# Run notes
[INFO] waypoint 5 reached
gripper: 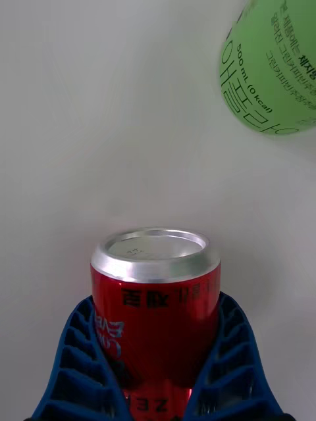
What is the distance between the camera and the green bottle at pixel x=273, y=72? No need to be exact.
roughly 0.09m

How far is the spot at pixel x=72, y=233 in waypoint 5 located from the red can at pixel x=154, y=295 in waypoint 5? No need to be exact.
roughly 0.07m

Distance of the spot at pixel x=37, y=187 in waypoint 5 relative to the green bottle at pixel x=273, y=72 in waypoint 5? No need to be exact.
roughly 0.12m

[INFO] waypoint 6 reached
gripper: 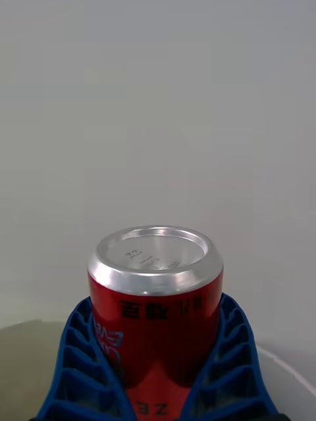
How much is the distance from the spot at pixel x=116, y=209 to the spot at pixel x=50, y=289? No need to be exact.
roughly 0.15m

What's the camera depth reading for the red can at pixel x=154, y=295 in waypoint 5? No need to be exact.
roughly 0.09m

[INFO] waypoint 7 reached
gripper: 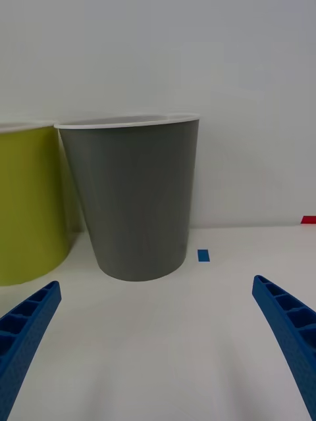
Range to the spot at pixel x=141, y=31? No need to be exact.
roughly 0.41m

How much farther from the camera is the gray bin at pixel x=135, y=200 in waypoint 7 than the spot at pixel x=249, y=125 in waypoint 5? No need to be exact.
0.20m

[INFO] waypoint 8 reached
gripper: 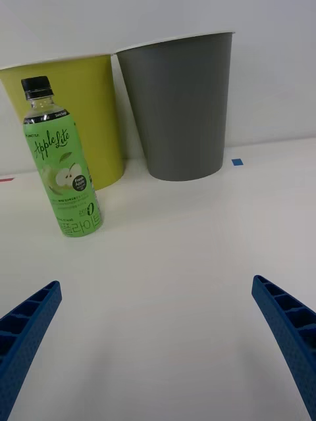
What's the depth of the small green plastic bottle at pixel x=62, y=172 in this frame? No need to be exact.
roughly 0.32m

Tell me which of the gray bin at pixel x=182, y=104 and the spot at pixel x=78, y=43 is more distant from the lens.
the spot at pixel x=78, y=43

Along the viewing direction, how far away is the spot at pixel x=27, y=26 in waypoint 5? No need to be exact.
roughly 0.12m

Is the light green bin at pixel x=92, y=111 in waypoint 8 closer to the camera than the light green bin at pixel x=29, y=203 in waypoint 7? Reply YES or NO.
NO

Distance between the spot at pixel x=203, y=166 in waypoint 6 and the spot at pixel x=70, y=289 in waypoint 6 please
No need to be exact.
roughly 0.23m

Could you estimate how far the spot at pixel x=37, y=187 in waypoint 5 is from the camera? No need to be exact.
roughly 0.13m

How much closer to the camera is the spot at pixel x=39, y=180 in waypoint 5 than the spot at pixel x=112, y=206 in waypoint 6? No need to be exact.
0.17m

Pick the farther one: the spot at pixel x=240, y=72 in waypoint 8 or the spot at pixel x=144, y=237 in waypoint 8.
the spot at pixel x=240, y=72 in waypoint 8

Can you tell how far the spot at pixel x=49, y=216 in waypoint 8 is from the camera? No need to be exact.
roughly 0.44m

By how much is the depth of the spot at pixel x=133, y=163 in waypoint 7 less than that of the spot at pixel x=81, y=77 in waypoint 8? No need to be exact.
0.10m

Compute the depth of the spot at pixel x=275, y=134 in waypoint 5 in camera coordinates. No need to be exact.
roughly 0.13m

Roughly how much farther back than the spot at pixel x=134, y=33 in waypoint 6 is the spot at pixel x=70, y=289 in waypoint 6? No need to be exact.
roughly 0.08m

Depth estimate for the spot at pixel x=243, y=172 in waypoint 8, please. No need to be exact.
roughly 0.49m

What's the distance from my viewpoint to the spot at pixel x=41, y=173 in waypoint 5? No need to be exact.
roughly 0.13m

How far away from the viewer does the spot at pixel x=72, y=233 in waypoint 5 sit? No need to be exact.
roughly 0.14m

